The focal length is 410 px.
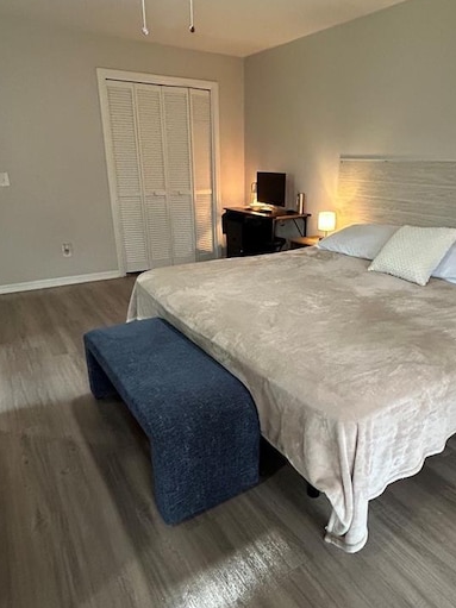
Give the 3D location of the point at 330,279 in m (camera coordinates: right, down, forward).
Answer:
(0.66, -0.16, 2.58)

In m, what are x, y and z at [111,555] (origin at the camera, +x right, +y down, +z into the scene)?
(-0.41, 0.91, 1.51)

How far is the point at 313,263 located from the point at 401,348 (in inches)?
55.1

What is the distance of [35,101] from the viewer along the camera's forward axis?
401cm

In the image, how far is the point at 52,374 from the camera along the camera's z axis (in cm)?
279

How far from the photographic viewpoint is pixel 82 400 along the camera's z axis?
8.14 ft

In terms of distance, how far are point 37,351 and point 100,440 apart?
128cm

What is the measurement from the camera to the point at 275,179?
177 inches

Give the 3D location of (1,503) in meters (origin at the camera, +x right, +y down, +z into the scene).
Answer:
(-0.92, 0.83, 1.77)

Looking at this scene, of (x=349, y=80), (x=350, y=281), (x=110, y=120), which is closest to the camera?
(x=350, y=281)

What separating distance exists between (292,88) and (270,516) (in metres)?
4.09

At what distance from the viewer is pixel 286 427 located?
58.6 inches

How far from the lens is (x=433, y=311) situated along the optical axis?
2026 mm

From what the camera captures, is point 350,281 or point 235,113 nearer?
point 350,281

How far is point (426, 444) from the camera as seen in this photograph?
4.91 feet

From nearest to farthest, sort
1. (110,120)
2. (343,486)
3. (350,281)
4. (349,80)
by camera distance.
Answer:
(343,486) → (350,281) → (349,80) → (110,120)

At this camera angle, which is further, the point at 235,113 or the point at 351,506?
the point at 235,113

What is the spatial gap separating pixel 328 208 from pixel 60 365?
2869mm

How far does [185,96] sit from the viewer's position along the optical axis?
469cm

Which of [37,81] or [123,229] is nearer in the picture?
[37,81]

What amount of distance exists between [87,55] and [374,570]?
4.68 m

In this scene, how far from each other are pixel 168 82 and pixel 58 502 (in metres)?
4.25

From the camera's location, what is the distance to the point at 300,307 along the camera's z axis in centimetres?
208
